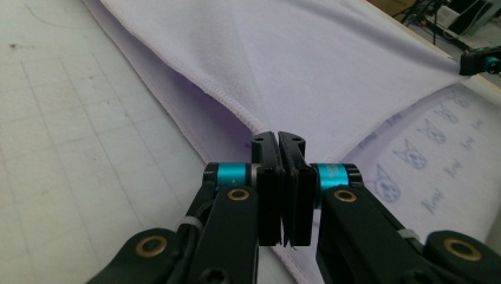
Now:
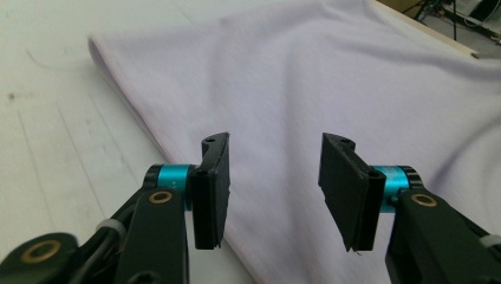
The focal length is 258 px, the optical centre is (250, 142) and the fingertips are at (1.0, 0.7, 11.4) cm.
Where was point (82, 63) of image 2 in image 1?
[83, 23]
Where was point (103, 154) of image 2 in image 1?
[107, 107]
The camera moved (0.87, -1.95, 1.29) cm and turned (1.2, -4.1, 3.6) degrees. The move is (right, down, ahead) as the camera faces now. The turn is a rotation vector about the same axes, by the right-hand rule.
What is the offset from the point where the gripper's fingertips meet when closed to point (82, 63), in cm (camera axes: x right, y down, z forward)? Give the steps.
In image 1: (83, 23)
Lens distortion: small
With the camera's turn undone = (83, 23) rotated by (-1.2, 4.1, -3.6) degrees = (103, 44)
Shift in x = 103 - 82 = 21 px
Pixels from centre = 103 - 250 = -147 px
Depth = (focal length * move right - pixels from centre * move ahead) / shift = (258 * 0.87 - (-147) * 1.29) / 21 = (224.46 - (-189.63)) / 21 = 414.09 / 21 = 19.7 cm
Right of the camera ≈ -13.1 cm
Down from the camera ≈ -6.1 cm
Offset = (right, down, depth) - fingertips = (-13.1, -6.1, 19.7) - (1.0, 0.7, 11.4) = (-14.1, -6.8, 8.3) cm
If I closed now, would that point be between the fingertips? no
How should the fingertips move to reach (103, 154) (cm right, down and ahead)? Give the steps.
In image 1: (107, 107)
Lens distortion: small
With the camera's turn undone = (107, 107) rotated by (-1.2, 4.1, -3.6) degrees = (129, 122)
Shift in y = 122 - 154 = -32 px
Pixels from centre = 122 - 142 = -20 px
Depth = (focal length * move down - pixels from centre * move ahead) / shift = (258 * (-1.95) - (-20) * 1.29) / (-32) = (-503.1 - (-25.8)) / (-32) = -477.3 / (-32) = 14.9 cm
Right of the camera = (x - centre x) * depth / focal length = (103 - 250) * 14.9 / 258 = -8.5 cm
Down from the camera = (y - centre y) * depth / focal length = (154 - 142) * 14.9 / 258 = 0.7 cm
Offset = (right, down, depth) - fingertips = (-8.5, 0.7, 14.9) - (1.0, 0.7, 11.4) = (-9.5, 0.0, 3.5) cm
If I closed now, would that point be between the fingertips? no
